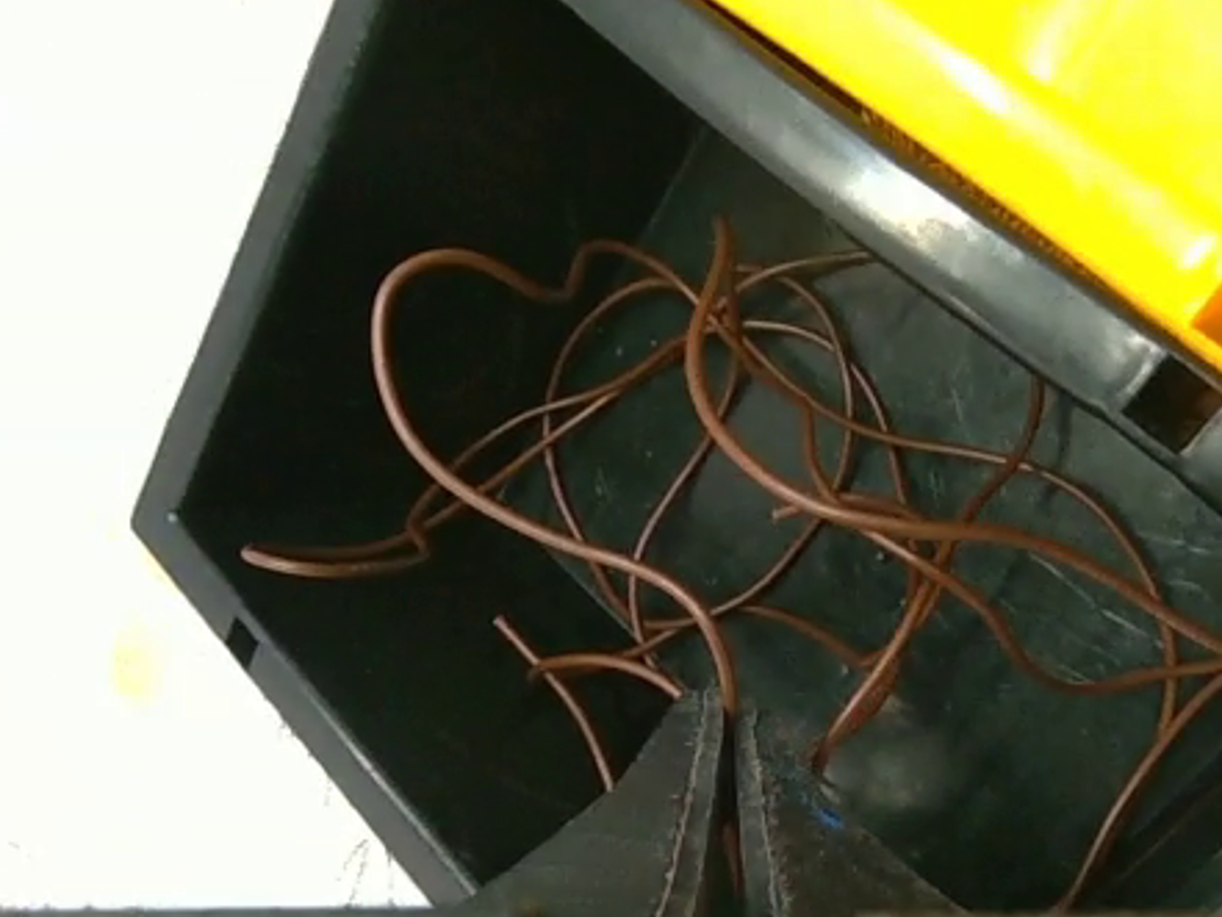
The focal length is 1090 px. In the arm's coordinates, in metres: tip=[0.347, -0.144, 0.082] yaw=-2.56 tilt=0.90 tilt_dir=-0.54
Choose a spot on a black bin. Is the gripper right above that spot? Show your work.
Black bin: at (519, 98)
Spot straight below the gripper: (882, 670)
Error right in the picture ≈ -0.040 m
Error up in the picture ≈ 0.092 m
Picture right, in the arm's axes = (cos(yaw), sin(yaw)) = (cos(-2.56), sin(-2.56)) = (-0.836, -0.549)
Picture up, in the arm's axes = (-sin(yaw), cos(yaw)) = (0.549, -0.836)
Move = error right × picture right + error up × picture up = -0.040 × (-0.836, -0.549) + 0.092 × (0.549, -0.836) = (0.084, -0.055) m
Goal = tip + move = (0.347, -0.144) + (0.084, -0.055) = (0.431, -0.199) m
Distance to move = √(0.084² + (-0.055)²) = 0.100 m
Lined up (within 0.02 m)? 0.100 ≥ 0.02, so no
